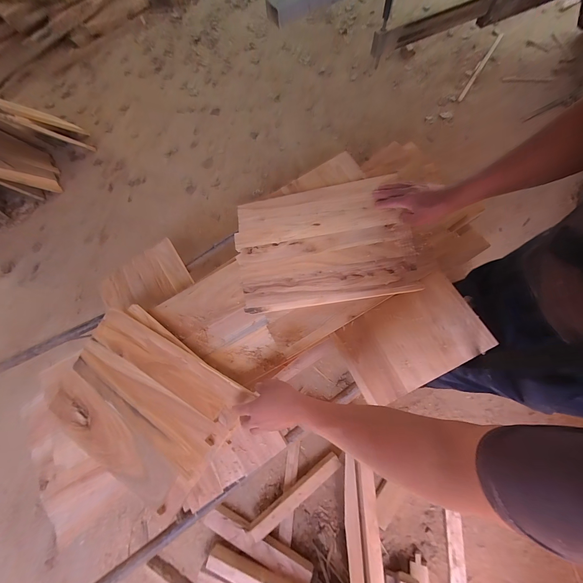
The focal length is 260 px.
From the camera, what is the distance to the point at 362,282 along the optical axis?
1.888 feet

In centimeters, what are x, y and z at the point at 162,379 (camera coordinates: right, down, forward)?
(-29.5, 20.3, 58.7)

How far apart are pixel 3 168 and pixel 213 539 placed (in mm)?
2081

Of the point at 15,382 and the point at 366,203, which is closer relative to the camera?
the point at 366,203

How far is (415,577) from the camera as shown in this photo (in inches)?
35.94

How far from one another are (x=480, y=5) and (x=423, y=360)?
5.724 ft

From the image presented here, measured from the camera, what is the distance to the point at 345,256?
1.964 ft

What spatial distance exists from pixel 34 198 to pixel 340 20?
2.28 m

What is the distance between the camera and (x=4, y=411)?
114.1 cm

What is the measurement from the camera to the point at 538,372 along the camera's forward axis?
16.75 inches

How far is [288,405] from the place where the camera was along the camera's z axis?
0.43 m

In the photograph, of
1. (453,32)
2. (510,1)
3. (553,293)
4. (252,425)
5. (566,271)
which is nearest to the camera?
(566,271)

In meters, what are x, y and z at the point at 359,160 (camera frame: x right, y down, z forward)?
(0.425, -0.812, 1.592)

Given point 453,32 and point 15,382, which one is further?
point 453,32

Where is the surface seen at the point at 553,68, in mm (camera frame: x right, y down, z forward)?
(1650, -1408, 1617)

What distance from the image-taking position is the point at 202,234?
1.51 m

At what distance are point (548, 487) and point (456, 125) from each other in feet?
6.61

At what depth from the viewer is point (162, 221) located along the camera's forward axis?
4.830 ft

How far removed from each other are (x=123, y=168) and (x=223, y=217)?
2.326 feet

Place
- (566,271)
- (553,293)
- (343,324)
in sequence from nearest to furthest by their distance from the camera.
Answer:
(566,271) → (553,293) → (343,324)

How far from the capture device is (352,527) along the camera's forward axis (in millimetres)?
919

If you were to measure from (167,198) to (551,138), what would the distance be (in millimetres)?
1633

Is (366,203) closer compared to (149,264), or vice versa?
(366,203)
